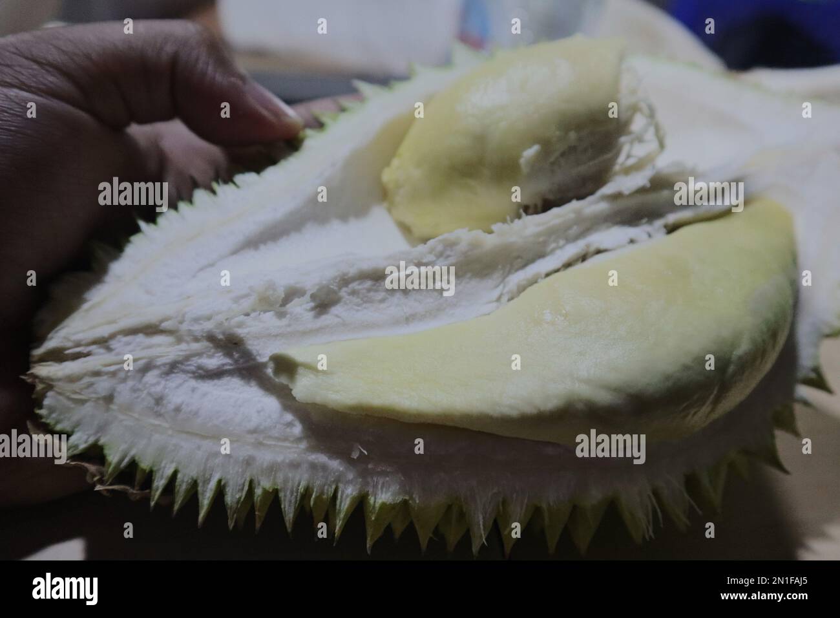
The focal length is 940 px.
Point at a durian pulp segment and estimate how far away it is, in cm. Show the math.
Location: (587, 343)
Endpoints: (297, 397), (793, 297)
Size in pixels = √((793 - 297)² + (397 - 297)²) = 506 px
Physical size ≈ 12.0 cm
Distance = focal length × physical size / size in pixels = 940 × 12.0 / 506 = 22.3 cm
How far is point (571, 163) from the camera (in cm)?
25.8
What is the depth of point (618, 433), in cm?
22.2
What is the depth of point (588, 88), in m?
0.248
